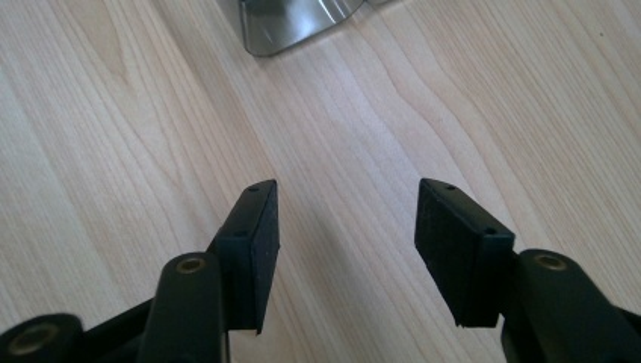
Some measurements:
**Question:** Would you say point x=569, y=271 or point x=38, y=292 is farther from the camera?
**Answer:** point x=38, y=292

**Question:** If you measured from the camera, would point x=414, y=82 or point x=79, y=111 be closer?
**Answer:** point x=79, y=111

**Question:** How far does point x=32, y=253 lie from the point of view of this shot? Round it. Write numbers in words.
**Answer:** twelve centimetres

